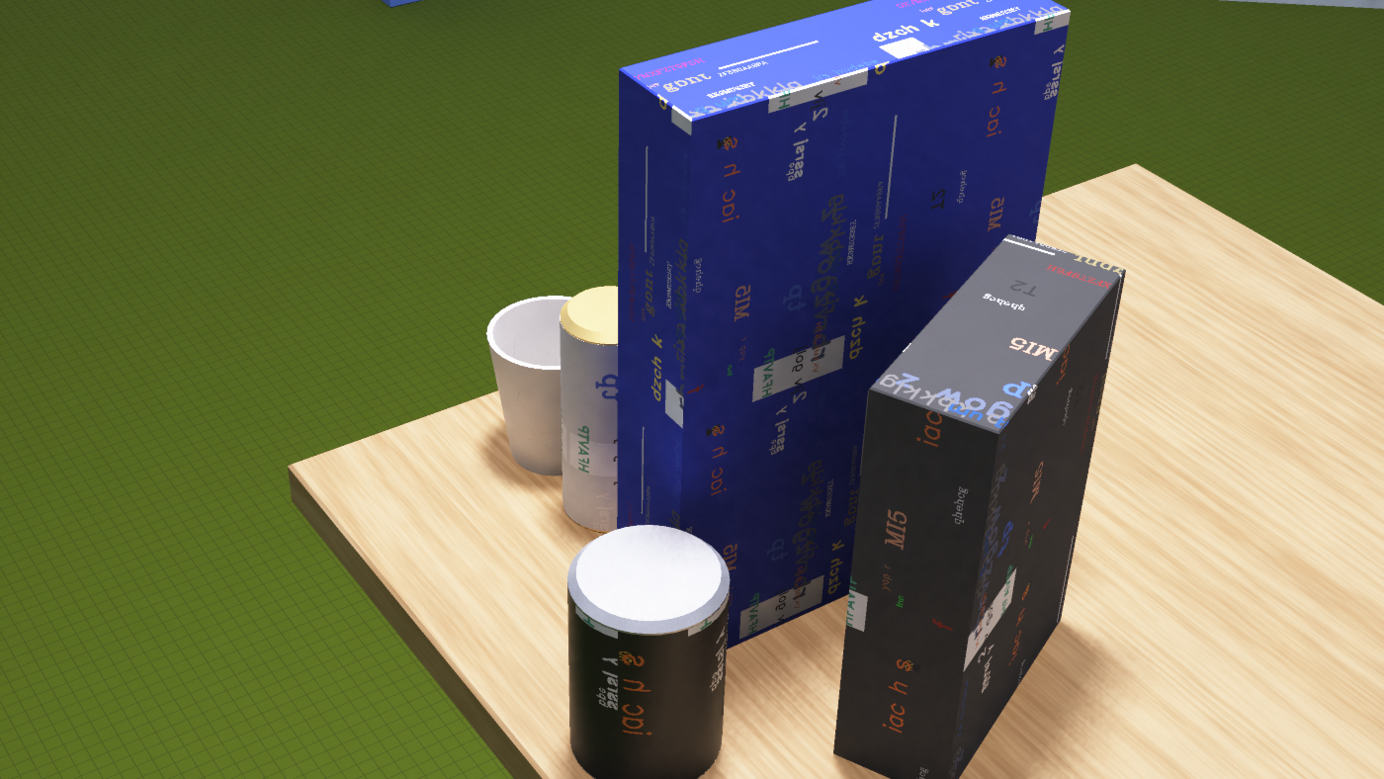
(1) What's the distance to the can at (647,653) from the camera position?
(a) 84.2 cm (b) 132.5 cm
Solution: (a) 84.2 cm
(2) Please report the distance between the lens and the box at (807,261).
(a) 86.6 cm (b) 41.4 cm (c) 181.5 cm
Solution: (a) 86.6 cm
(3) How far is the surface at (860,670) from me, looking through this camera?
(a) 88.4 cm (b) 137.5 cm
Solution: (a) 88.4 cm
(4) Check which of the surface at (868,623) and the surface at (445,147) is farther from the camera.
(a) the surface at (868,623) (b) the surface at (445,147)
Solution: (b) the surface at (445,147)
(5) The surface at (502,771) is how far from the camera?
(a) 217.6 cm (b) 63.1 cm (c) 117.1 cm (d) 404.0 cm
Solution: (a) 217.6 cm
